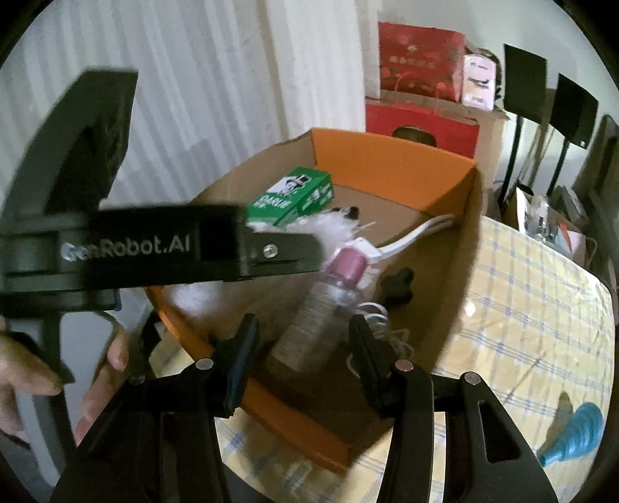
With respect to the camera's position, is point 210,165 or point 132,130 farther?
point 210,165

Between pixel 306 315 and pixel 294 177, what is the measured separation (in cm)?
20.0

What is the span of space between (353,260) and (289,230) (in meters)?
0.060

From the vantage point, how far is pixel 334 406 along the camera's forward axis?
0.162m

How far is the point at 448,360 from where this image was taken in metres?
0.169

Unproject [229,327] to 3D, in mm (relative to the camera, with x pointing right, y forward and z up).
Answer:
(-59, 176, -56)

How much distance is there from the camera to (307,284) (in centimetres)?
19.4

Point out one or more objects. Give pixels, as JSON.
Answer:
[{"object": "tablecloth", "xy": [542, 309]}]

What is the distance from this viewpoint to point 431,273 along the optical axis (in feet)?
0.744

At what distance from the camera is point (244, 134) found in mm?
344

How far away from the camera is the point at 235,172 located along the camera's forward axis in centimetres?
26.6

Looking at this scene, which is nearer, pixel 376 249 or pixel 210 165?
pixel 376 249

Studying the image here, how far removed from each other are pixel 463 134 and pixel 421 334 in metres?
0.493

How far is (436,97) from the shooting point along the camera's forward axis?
1.439 ft

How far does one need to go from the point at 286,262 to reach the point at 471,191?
0.796 ft

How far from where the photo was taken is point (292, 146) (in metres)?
0.310

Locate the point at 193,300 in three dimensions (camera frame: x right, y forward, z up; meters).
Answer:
(-0.085, 0.168, -0.034)

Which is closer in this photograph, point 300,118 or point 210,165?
point 300,118
